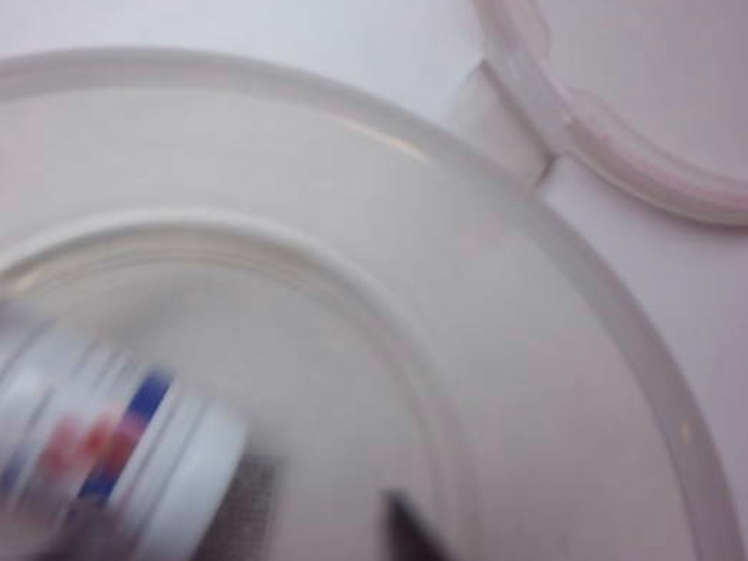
In the plane normal to the approach direction, the tool must move to align with the lid at [622, 17] by 94 millimeters to the right and 50 millimeters up.
The camera sees the lid at [622, 17] at a depth of 182 millimeters.
